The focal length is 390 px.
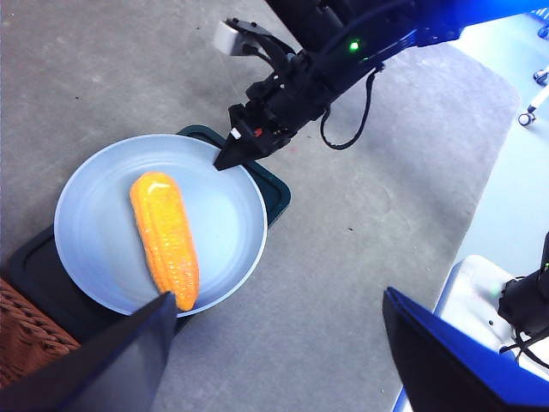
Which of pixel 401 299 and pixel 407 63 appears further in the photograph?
pixel 407 63

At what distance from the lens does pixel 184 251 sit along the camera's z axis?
37.7 cm

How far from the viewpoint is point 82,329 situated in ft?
1.14

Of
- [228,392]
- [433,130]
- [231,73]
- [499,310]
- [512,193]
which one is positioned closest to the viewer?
[228,392]

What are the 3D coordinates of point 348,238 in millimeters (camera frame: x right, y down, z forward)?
(84, 39, 480)

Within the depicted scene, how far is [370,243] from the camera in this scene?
0.48 metres

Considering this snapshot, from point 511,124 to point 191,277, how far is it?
2.079ft

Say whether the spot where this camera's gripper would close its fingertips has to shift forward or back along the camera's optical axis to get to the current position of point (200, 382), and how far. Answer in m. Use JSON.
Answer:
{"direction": "forward", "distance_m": 0.230}

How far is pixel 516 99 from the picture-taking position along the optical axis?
745mm

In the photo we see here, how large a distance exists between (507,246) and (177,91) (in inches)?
62.80

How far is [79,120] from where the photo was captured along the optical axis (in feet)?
1.56

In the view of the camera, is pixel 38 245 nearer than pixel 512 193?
Yes

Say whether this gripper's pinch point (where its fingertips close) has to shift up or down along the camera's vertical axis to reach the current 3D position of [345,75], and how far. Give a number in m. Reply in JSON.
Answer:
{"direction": "up", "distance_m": 0.146}

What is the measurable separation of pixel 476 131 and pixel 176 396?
0.60 m

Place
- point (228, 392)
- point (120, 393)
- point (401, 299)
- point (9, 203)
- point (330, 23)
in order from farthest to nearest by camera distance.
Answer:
point (9, 203) → point (228, 392) → point (330, 23) → point (401, 299) → point (120, 393)

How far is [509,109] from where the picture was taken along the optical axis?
721 millimetres

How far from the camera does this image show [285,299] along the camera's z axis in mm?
416

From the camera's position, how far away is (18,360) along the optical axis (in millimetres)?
311

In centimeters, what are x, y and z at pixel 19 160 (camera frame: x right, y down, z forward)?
(-28.6, -5.0, 42.9)

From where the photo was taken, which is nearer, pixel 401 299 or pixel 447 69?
pixel 401 299

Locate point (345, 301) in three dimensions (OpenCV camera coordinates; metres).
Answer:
(0.071, 0.106, 0.433)

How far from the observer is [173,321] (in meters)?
0.12

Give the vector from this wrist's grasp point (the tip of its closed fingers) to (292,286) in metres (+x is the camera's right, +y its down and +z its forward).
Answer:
(0.011, 0.058, 0.303)

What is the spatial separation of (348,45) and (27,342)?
1.128 ft

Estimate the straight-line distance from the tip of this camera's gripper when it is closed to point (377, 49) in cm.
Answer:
27.3

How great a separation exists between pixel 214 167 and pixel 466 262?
340mm

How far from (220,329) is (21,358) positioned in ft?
0.54
